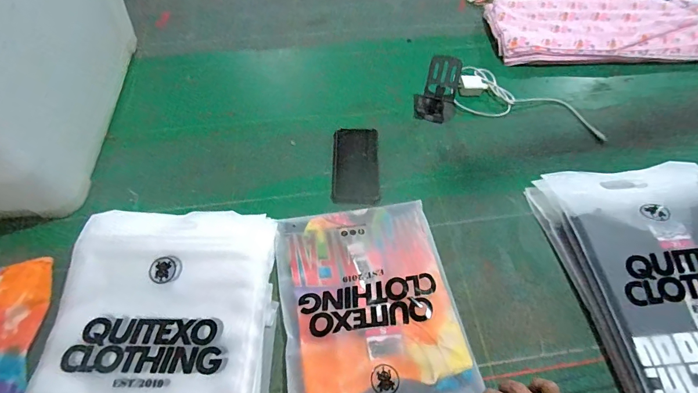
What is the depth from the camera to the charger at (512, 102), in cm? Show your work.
Edge pixels: (453, 101), (607, 139)
Actual size across the view ~ 31.9 cm
Size in the image = sqrt((607 - 453)**2 + (139 - 101)**2) = 159 px
Focal length ~ 380 px
Distance = focal length * actual size / size in the image = 380 * 31.9 / 159 = 76.2 cm
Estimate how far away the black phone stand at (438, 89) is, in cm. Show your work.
Edge pixels: (443, 54), (431, 122)
Actual size across the view ~ 13.1 cm
Size in the image = sqrt((443 - 431)**2 + (122 - 54)**2) = 69 px
Distance = focal length * actual size / size in the image = 380 * 13.1 / 69 = 72.1 cm
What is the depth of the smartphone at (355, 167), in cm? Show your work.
Edge pixels: (355, 128), (355, 204)
Actual size across the view ~ 13.6 cm
Size in the image = 204 - 128 = 76 px
Distance = focal length * actual size / size in the image = 380 * 13.6 / 76 = 68.0 cm
